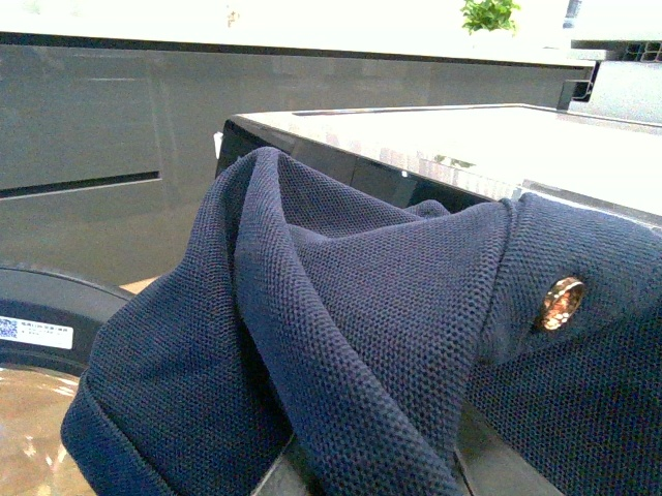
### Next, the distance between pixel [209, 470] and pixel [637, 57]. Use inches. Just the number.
27.3

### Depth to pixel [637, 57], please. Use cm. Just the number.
53.8

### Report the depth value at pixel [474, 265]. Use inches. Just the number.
2.8

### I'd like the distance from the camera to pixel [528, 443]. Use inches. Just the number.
3.5

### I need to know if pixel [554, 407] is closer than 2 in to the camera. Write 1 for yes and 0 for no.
0

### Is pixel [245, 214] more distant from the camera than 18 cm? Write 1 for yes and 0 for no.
0

